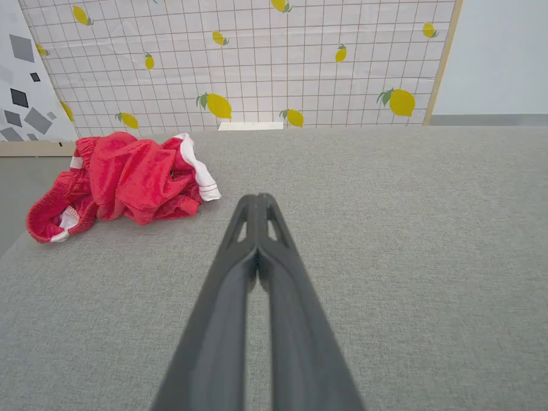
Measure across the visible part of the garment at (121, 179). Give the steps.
Physical span ≈ 17.4 cm
Endpoints: (45, 195), (203, 164)
Span in pixels = √((203 − 45)² + (195 − 164)²) = 161 px
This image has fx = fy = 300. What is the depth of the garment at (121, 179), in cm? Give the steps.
Depth = focal length × physical span ÷ span in pixels = 300 × 17.4 ÷ 161 = 32.4 cm
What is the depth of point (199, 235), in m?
0.304
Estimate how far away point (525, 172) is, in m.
0.339
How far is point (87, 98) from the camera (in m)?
1.033
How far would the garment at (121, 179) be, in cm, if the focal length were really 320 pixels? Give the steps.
Depth = focal length × physical span ÷ span in pixels = 320 × 17.4 ÷ 161 = 34.6 cm
